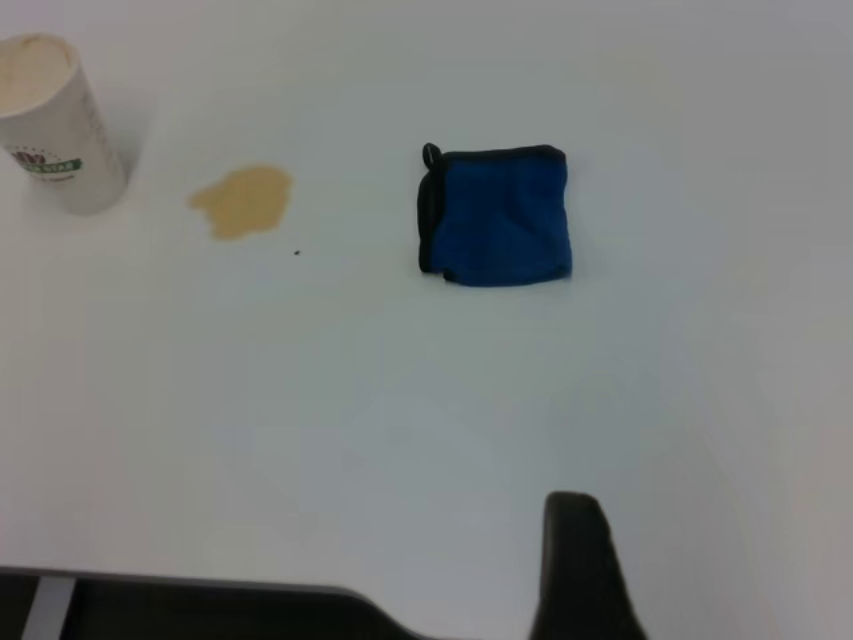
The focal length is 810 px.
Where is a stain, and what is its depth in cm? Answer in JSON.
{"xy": [243, 200], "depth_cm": 64.5}
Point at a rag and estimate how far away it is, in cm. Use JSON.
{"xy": [496, 216], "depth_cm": 59.4}
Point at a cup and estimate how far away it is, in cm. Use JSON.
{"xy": [56, 127], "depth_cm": 55.4}
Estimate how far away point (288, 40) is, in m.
0.74
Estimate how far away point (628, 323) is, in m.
0.55
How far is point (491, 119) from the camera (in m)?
0.66
